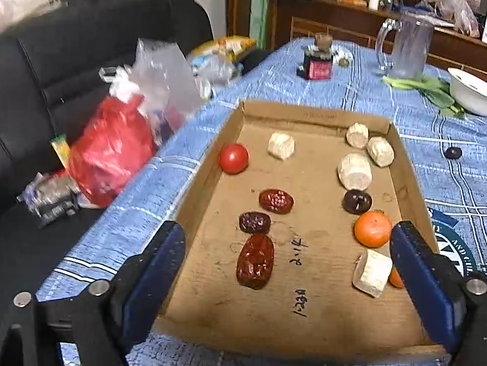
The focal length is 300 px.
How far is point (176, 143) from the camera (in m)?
0.35
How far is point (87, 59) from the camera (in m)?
0.84
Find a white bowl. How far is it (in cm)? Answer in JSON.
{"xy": [480, 98], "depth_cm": 49.1}
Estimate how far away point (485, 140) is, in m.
0.44
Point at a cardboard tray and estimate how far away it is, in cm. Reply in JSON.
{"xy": [339, 323], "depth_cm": 18.8}
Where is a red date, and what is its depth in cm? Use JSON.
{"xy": [255, 261], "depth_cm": 20.1}
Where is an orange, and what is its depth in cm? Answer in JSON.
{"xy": [372, 228], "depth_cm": 24.1}
